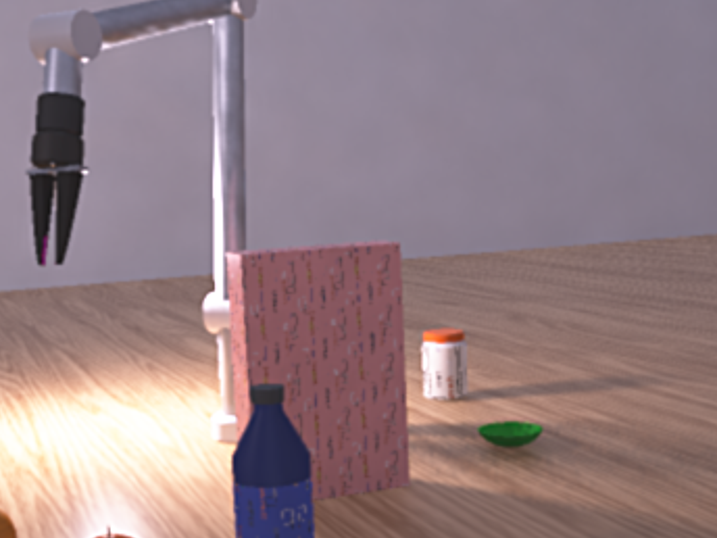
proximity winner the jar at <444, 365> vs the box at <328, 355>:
the box
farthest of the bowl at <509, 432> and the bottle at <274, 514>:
the bowl
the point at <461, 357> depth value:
6.1 ft
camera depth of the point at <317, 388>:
4.4 ft
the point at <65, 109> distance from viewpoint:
4.3 ft
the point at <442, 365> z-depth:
6.1 ft
